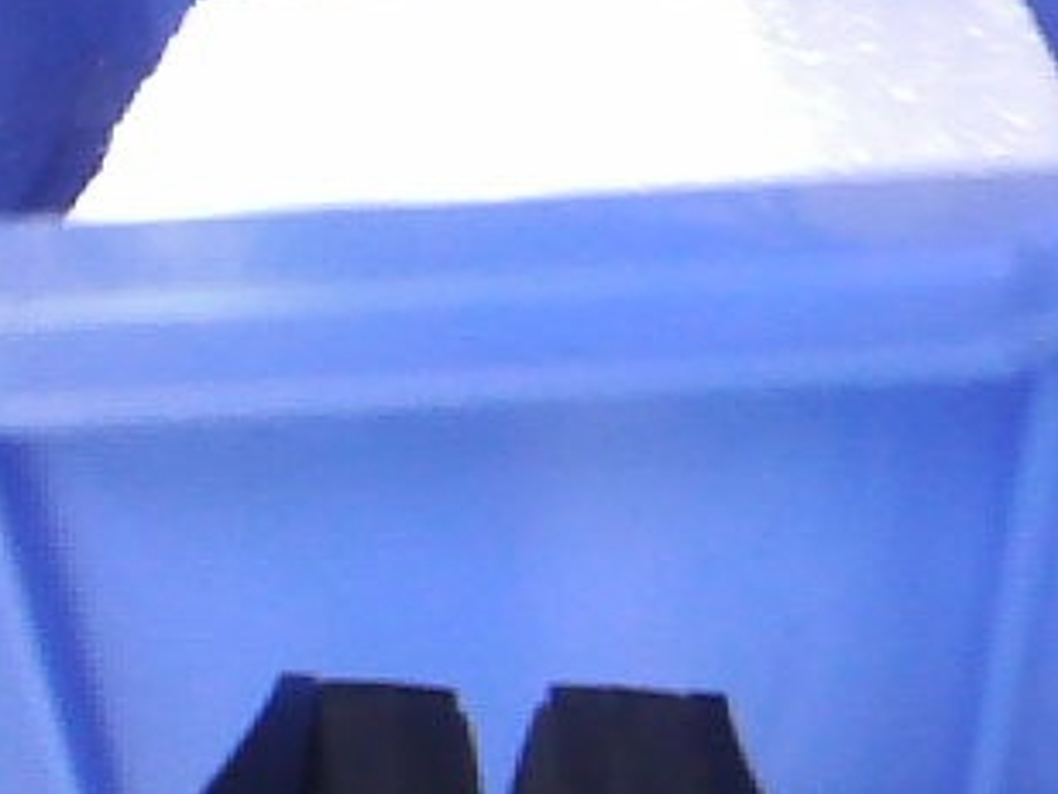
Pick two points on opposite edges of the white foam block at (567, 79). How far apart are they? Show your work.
Real size ≈ 25.7 cm
Endpoints: (129, 106), (1048, 51)
Size in the image = √((1048 − 129)² + (106 − 51)²) = 921 px
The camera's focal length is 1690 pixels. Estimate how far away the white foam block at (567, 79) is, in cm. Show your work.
Depth = focal length × real size ÷ size in the image = 1690 × 25.7 ÷ 921 = 47.2 cm
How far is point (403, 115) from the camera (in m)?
0.460
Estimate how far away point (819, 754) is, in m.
0.264
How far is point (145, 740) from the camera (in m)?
0.261
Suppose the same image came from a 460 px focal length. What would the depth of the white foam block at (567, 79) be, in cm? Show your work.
Depth = focal length × real size ÷ size in the image = 460 × 25.7 ÷ 921 = 12.8 cm
